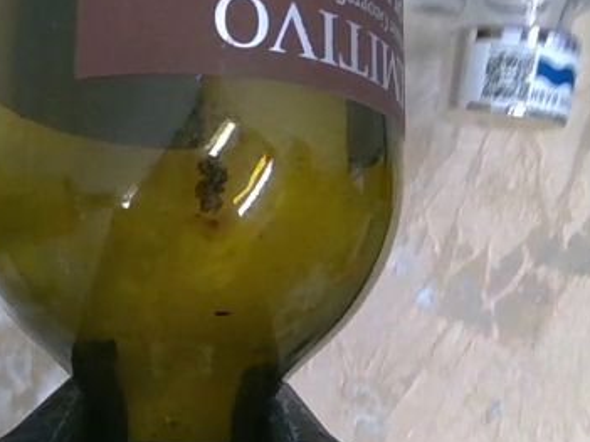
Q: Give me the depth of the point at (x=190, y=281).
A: 9.5 centimeters.
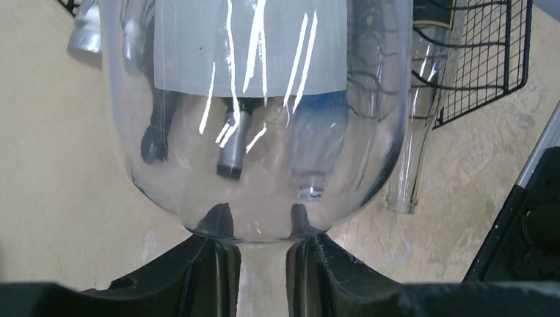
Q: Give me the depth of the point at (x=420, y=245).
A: 37.1 centimeters.
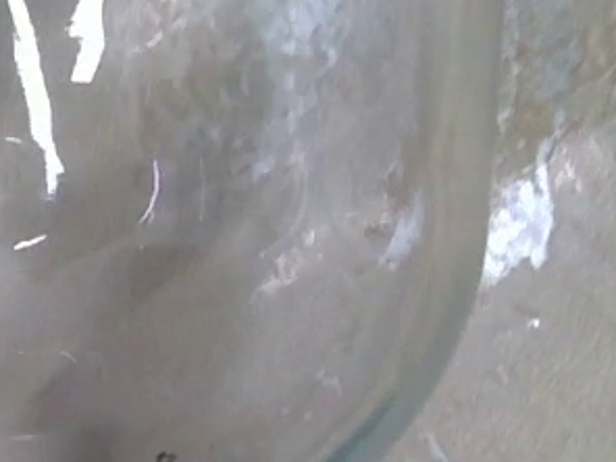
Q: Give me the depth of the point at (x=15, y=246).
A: 15.6 centimeters.
